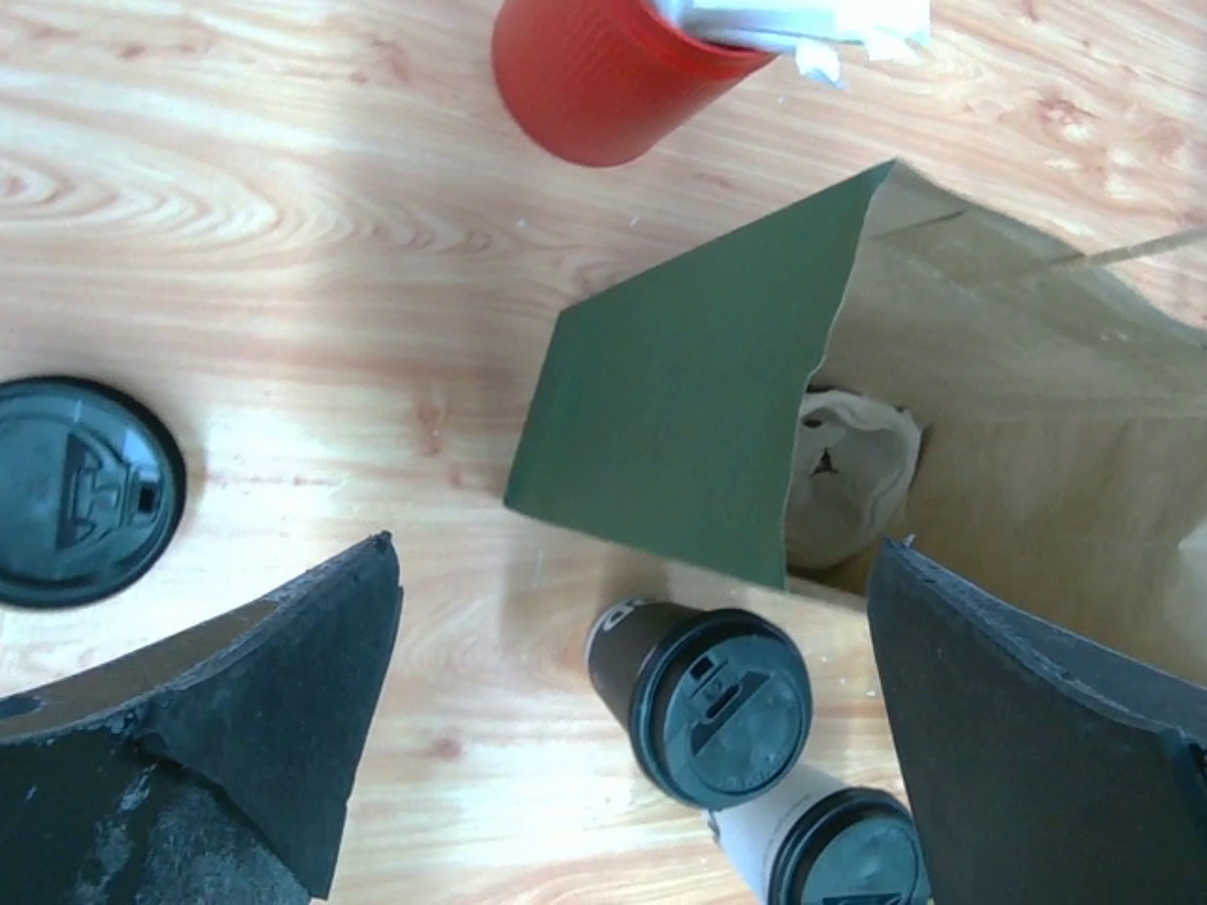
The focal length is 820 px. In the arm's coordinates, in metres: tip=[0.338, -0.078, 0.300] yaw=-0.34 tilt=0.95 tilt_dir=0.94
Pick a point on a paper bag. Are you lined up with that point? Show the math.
Paper bag: at (1128, 491)
Going straight down, the gripper lands at: (418, 494)
Gap right in the picture ≈ 0.262 m
Gap up in the picture ≈ 0.009 m
Picture right, in the arm's axes = (cos(yaw), sin(yaw)) = (cos(-0.34), sin(-0.34)) = (0.943, -0.333)
Picture up, in the arm's axes = (-sin(yaw), cos(yaw)) = (0.333, 0.943)
Move = gap right × picture right + gap up × picture up = 0.262 × (0.943, -0.333) + 0.009 × (0.333, 0.943) = (0.250, -0.079) m
Target = tip + move = (0.338, -0.078) + (0.250, -0.079) = (0.588, -0.157) m
Distance to move = √(0.250² + (-0.079)²) = 0.262 m
Lined up (within 0.02 m)? 0.262 ≥ 0.02, so no
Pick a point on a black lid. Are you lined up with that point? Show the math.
Black lid: at (40, 472)
Going straight down, the gripper lands at: (418, 494)
Gap right in the picture ≈ -0.153 m
Gap up in the picture ≈ 0.010 m
Picture right, in the arm's axes = (cos(yaw), sin(yaw)) = (cos(-0.34), sin(-0.34)) = (0.943, -0.333)
Picture up, in the arm's axes = (-sin(yaw), cos(yaw)) = (0.333, 0.943)
Move = gap right × picture right + gap up × picture up = -0.153 × (0.943, -0.333) + 0.010 × (0.333, 0.943) = (-0.141, 0.060) m
Target = tip + move = (0.338, -0.078) + (-0.141, 0.060) = (0.197, -0.018) m
Distance to move = √((-0.141)² + 0.060²) = 0.153 m
Lined up (within 0.02 m)? 0.153 ≥ 0.02, so no
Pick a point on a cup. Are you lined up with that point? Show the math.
Cup: at (700, 677)
Going straight down, the gripper lands at: (418, 494)
Gap right in the picture ≈ 0.104 m
Gap up in the picture ≈ -0.075 m
Picture right, in the arm's axes = (cos(yaw), sin(yaw)) = (cos(-0.34), sin(-0.34)) = (0.943, -0.333)
Picture up, in the arm's axes = (-sin(yaw), cos(yaw)) = (0.333, 0.943)
Move = gap right × picture right + gap up × picture up = 0.104 × (0.943, -0.333) + (-0.075) × (0.333, 0.943) = (0.073, -0.105) m
Target = tip + move = (0.338, -0.078) + (0.073, -0.105) = (0.411, -0.183) m
Distance to move = √(0.073² + (-0.105)²) = 0.128 m
Lined up (within 0.02 m)? 0.128 ≥ 0.02, so no
